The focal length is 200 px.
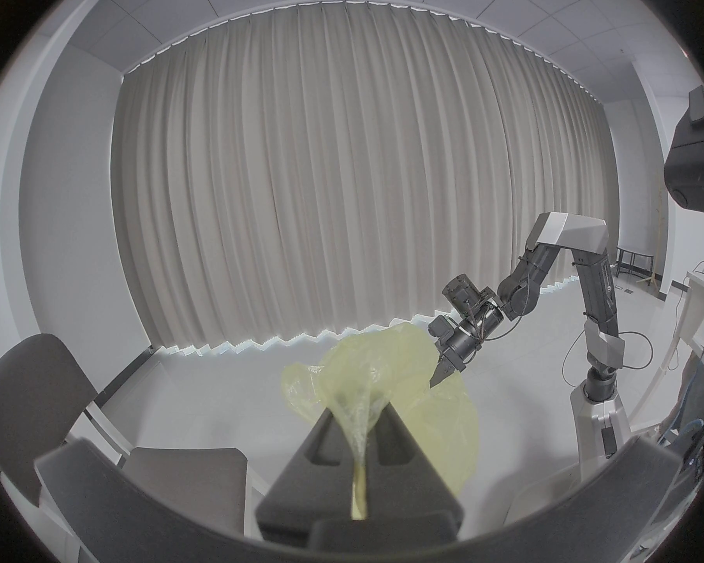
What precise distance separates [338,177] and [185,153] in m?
1.21

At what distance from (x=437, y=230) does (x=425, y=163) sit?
0.49 m

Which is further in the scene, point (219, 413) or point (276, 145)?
point (276, 145)

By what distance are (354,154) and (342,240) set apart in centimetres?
59.7

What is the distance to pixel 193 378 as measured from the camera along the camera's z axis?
3.744 ft

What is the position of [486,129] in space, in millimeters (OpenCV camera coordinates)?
(1046, -1194, 1153)

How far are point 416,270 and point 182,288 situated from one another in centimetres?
184.6

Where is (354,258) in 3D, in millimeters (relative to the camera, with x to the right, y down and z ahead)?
(15, -159, 1406)

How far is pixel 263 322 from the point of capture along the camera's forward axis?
4.893ft

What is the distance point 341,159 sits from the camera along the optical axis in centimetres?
119.9

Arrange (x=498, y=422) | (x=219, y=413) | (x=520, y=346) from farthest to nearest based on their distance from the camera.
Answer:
(x=520, y=346)
(x=219, y=413)
(x=498, y=422)

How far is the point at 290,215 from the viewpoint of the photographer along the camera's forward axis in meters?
1.28

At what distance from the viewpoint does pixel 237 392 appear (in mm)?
1031

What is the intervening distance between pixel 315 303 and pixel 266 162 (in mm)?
1077

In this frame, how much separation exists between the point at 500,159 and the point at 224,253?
7.457 ft

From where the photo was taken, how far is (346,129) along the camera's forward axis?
3.794ft

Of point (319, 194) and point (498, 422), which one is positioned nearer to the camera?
point (498, 422)

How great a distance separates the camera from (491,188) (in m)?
1.30

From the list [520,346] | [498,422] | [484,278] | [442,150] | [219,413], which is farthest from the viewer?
[484,278]

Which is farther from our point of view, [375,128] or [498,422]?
[375,128]

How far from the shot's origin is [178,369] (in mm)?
1228

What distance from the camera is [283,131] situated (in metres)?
1.12

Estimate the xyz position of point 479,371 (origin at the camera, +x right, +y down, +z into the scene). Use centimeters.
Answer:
(72.4, 51.1, 97.1)
